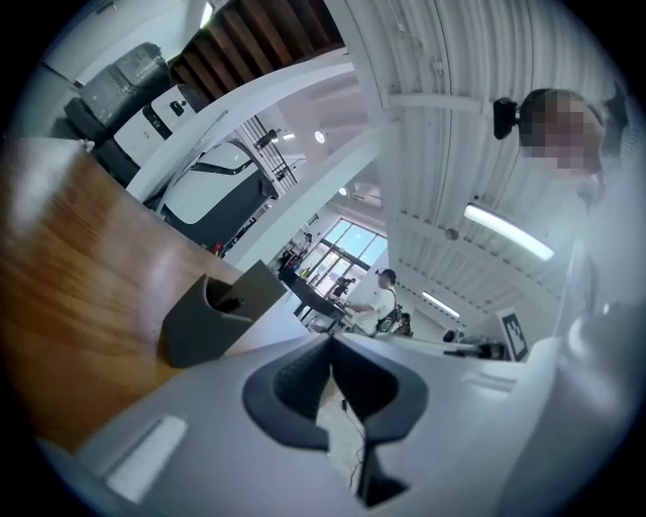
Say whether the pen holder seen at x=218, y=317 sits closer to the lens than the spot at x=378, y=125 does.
yes
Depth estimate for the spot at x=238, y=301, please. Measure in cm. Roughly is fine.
about 15 centimetres
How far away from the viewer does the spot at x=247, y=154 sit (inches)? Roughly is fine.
about 41 inches
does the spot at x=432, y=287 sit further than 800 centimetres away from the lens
no
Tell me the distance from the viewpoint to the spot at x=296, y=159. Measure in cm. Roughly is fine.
about 635 centimetres
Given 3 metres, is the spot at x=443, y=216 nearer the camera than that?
yes
